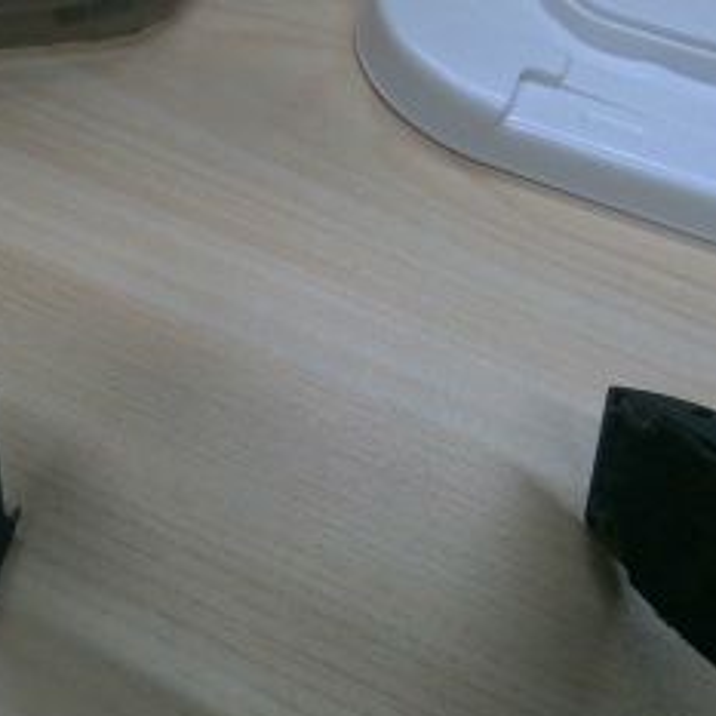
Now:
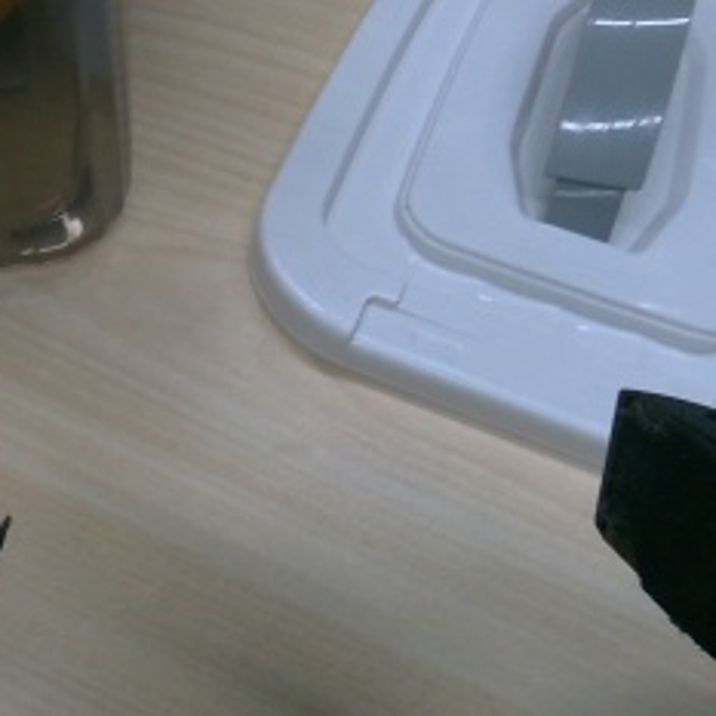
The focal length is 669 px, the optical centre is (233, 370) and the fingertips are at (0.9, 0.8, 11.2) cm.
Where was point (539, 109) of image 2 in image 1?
out of view
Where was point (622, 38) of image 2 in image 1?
out of view
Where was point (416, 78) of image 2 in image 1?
out of view
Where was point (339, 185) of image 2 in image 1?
out of view
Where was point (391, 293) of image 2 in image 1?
[553, 66]
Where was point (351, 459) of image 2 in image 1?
[507, 265]
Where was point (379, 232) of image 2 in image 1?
[527, 3]
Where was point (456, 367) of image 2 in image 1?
[641, 152]
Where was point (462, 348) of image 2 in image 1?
[646, 132]
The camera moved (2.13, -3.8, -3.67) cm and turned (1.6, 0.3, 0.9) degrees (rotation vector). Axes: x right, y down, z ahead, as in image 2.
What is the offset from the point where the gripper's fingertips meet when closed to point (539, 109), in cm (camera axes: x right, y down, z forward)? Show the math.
Same point in image 1: out of view, so can't triangulate
Depth ≈ 20.6 cm
Right of the camera = (x − centre x) × depth ÷ focal length = (539 − 233) × 20.6 ÷ 669 = 9.4 cm
Down from the camera = (y − centre y) × depth ÷ focal length = (109 − 370) × 20.6 ÷ 669 = -8.0 cm
From the fingertips = (right, down, depth) − fingertips = (9.4, -8.0, 20.6) − (0.9, 0.8, 11.2) = (8.5, -8.8, 9.4) cm
If I closed now, would that point be between the fingertips? no
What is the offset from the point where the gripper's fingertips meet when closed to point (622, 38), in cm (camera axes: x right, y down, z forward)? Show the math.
Same point in image 1: out of view, so can't triangulate
Depth ≈ 17.1 cm
Right of the camera = (x − centre x) × depth ÷ focal length = (622 − 233) × 17.1 ÷ 669 = 9.9 cm
Down from the camera = (y − centre y) × depth ÷ focal length = (38 − 370) × 17.1 ÷ 669 = -8.5 cm
From the fingertips = (right, down, depth) − fingertips = (9.9, -8.5, 17.1) − (0.9, 0.8, 11.2) = (9.0, -9.3, 5.9) cm
If I closed now, would that point be between the fingertips? no
